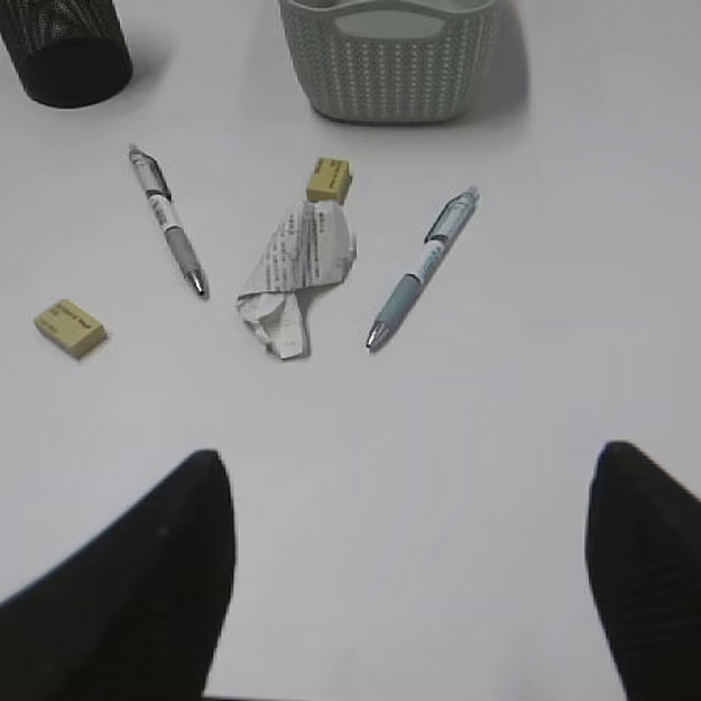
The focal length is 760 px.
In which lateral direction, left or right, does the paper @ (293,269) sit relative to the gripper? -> left
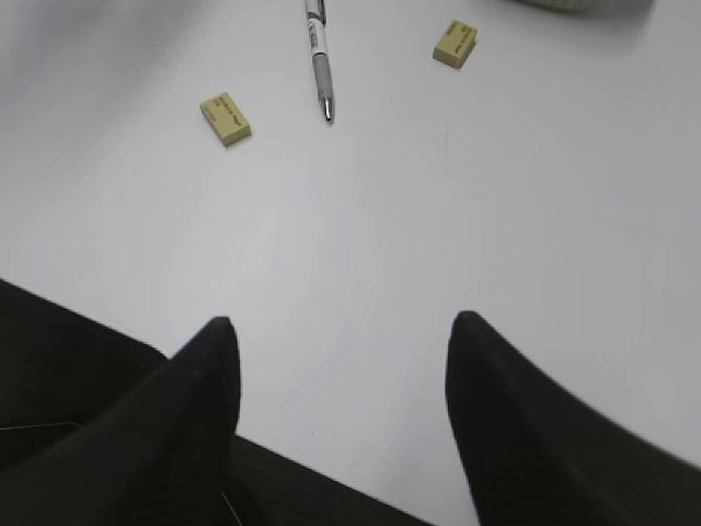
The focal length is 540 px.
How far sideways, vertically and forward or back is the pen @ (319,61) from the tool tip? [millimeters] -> left 14, up 32 and forward 306
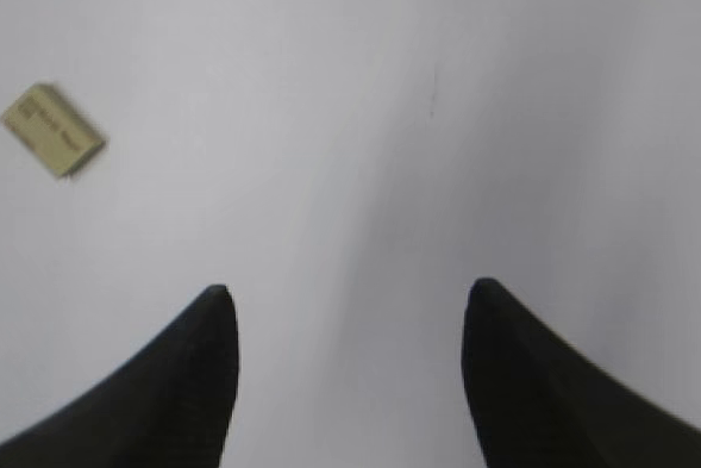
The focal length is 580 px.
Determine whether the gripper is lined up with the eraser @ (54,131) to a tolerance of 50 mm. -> no
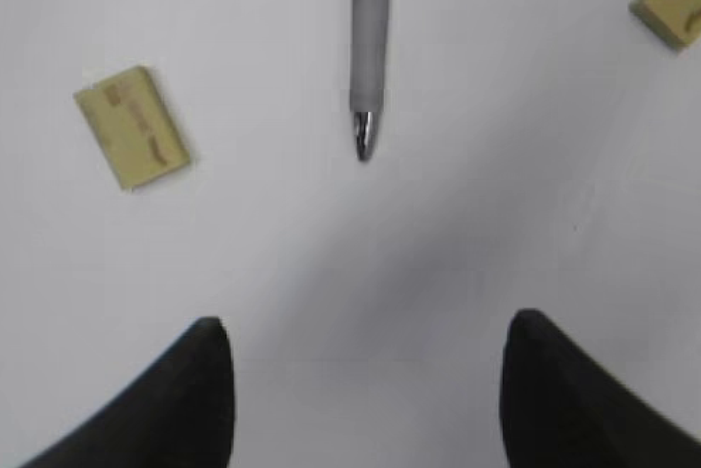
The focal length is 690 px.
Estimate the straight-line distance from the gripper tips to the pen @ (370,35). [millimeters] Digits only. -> 126
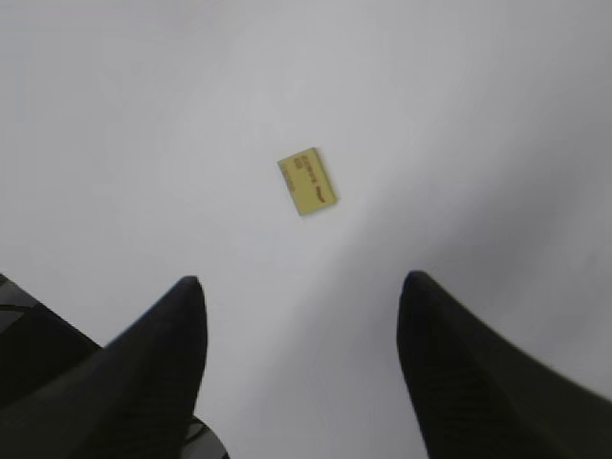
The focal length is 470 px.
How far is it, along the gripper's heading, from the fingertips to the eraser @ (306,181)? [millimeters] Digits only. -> 126
